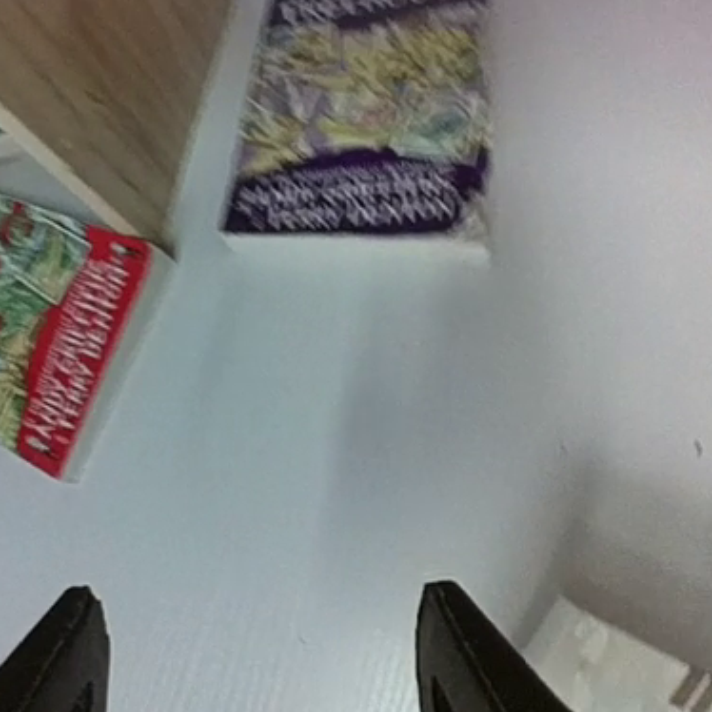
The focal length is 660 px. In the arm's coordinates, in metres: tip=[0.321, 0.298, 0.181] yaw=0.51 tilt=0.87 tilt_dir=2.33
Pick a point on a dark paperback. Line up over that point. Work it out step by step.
Dark paperback: at (366, 96)
Where the gripper would land: (392, 558)
Error right in the image ≈ 0.007 m, ignoring height (the point only appears left of the landing spot because of the viewpoint)
Error up in the image ≈ 0.222 m
Image right, in the arm's axes = (cos(yaw), sin(yaw)) = (cos(0.51), sin(0.51)) = (0.873, 0.488)
Image up, in the arm's axes = (-sin(yaw), cos(yaw)) = (-0.488, 0.873)
Move = error right · image right + error up · image up = 0.007 · (0.873, 0.488) + 0.222 · (-0.488, 0.873) = (-0.102, 0.197) m
New position = tip + move = (0.321, 0.298) + (-0.102, 0.197) = (0.219, 0.495) m
Distance to move = √((-0.102)² + 0.197²) = 0.222 m
Lined up to begin with (within 0.02 m)? 0.222 ≥ 0.02, so no
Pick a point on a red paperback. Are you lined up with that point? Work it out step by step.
Red paperback: at (14, 315)
Where the gripper would land: (392, 558)
Error right in the image ≈ -0.196 m
Error up in the image ≈ 0.129 m
Image right, in the arm's axes = (cos(yaw), sin(yaw)) = (cos(0.51), sin(0.51)) = (0.873, 0.488)
Image up, in the arm's axes = (-sin(yaw), cos(yaw)) = (-0.488, 0.873)
Move = error right · image right + error up · image up = -0.196 · (0.873, 0.488) + 0.129 · (-0.488, 0.873) = (-0.234, 0.017) m
New position = tip + move = (0.321, 0.298) + (-0.234, 0.017) = (0.087, 0.315) m
Distance to move = √((-0.234)² + 0.017²) = 0.235 m
Lined up (within 0.02 m)? 0.235 ≥ 0.02, so no
